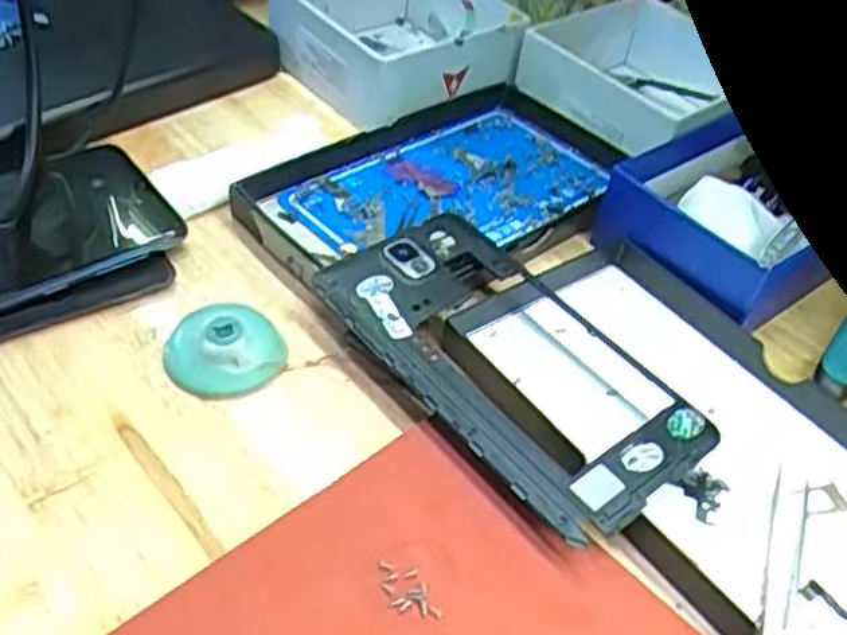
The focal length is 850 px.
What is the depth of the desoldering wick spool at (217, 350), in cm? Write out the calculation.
Edges: (162, 352), (288, 352)
Real span ≈ 4.7 cm
Span in the image = 288 − 162 = 126 px
Distance from the camera = focal length × real span / span in the image = 850 × 4.7 / 126 = 31.7 cm
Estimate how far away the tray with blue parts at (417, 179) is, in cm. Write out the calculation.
Edges: (273, 258), (605, 142)
Real span ≈ 16.3 cm
Span in the image = √((605 − 273)² + (258 − 142)²) = 352 px
Distance from the camera = focal length × real span / span in the image = 850 × 16.3 / 352 = 39.4 cm
